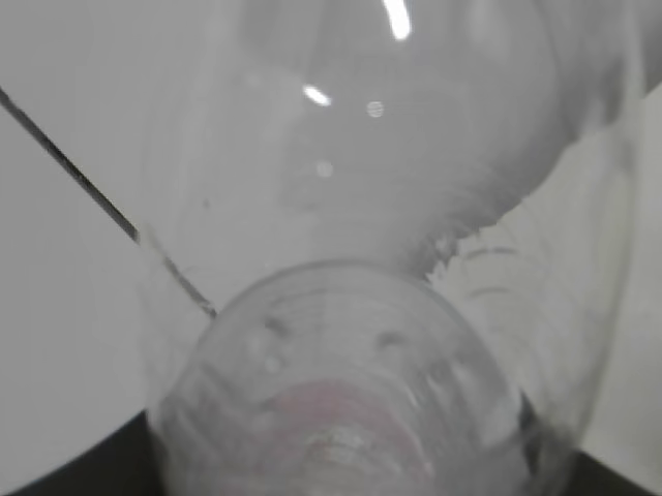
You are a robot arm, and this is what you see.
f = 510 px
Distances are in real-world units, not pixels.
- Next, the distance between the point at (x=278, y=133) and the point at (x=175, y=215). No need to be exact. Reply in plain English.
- Around 0.09 m, point to point.
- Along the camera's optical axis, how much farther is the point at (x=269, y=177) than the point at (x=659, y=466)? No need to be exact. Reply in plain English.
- 0.08 m behind.
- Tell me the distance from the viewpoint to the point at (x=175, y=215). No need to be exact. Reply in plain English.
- Close to 0.35 m.
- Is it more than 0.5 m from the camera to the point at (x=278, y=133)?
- No
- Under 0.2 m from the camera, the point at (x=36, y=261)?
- No
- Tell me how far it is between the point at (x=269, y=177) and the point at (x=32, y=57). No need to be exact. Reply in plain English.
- Approximately 0.16 m.
